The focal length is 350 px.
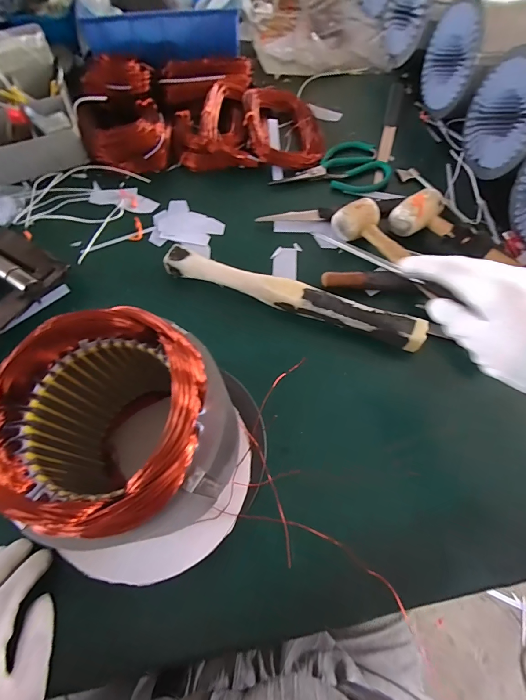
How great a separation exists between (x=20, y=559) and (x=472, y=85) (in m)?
0.84

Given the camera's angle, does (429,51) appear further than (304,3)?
No

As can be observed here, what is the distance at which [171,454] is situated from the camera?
19.9 cm

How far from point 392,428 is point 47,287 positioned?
0.44 meters

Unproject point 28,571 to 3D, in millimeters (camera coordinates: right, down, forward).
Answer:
(-202, 192, 302)

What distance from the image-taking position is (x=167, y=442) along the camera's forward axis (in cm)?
19.8

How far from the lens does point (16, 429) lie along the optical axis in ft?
0.76

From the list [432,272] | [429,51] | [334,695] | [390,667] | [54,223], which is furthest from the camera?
[429,51]

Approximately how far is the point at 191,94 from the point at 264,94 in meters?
0.12

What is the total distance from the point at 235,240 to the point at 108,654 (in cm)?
47.2

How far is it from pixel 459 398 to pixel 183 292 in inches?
13.67

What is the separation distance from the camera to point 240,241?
1.622ft

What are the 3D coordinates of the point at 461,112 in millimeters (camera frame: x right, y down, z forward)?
(328, -392, 577)

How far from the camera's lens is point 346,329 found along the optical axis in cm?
42.5

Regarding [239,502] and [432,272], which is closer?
[432,272]

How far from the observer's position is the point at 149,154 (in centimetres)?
54.5

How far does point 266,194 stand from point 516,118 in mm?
352

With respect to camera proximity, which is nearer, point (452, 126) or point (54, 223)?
point (54, 223)

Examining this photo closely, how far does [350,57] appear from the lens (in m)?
0.69

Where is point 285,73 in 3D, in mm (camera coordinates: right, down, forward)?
(44, -545, 687)

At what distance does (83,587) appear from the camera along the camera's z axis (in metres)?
0.32

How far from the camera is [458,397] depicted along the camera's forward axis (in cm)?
36.0

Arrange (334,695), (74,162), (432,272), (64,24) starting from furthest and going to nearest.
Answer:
(64,24) → (74,162) → (334,695) → (432,272)
